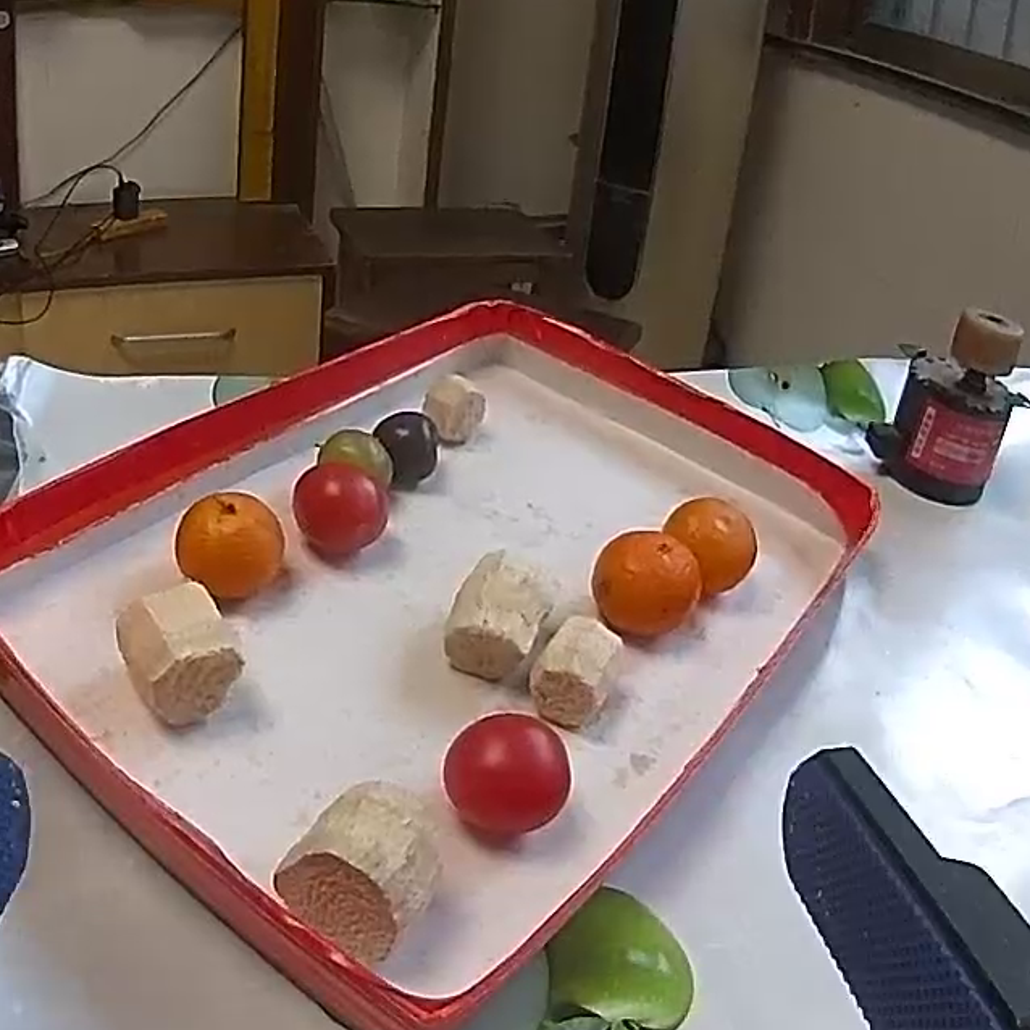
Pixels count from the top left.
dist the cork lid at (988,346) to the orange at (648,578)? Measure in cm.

~23.0 cm

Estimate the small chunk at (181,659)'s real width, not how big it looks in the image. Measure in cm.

~3.0 cm

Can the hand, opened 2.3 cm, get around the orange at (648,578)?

no

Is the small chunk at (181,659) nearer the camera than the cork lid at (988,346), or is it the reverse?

the small chunk

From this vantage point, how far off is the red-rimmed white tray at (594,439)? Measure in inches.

~16.9 in

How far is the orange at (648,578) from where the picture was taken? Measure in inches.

~12.5 in

